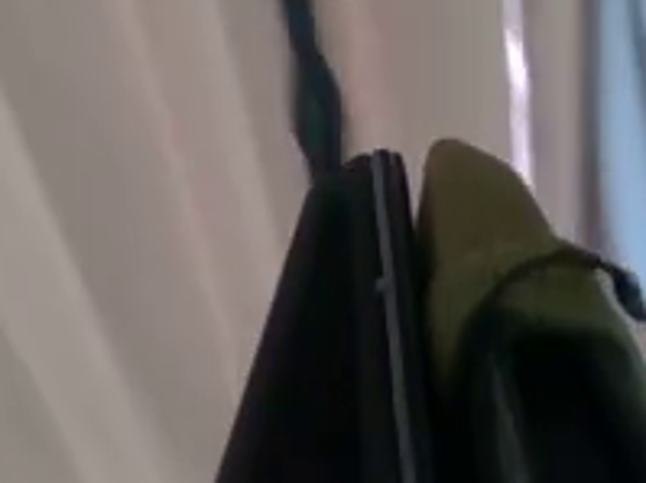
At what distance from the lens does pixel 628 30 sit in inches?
26.50

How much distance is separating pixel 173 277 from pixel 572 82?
34.4 cm

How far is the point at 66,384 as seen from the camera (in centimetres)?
92.8

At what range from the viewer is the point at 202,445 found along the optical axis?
101.0cm

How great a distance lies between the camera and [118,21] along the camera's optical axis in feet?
2.23

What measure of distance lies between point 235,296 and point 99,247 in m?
0.12

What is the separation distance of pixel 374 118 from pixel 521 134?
0.10 meters

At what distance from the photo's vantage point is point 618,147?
72.8 centimetres

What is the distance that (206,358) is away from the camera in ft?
3.01

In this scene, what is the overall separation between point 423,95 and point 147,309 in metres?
0.30

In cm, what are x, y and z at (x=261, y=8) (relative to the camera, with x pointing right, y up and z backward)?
(-3.8, 15.1, -68.3)

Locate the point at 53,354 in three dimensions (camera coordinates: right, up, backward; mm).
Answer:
(-227, -96, -901)

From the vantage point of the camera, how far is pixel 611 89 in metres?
0.70

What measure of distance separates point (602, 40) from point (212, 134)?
0.27 m

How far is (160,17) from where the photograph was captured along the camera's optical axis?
0.67 metres

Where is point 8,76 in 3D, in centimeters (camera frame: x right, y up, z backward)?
(-20.7, 11.0, -70.2)

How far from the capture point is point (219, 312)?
0.88m
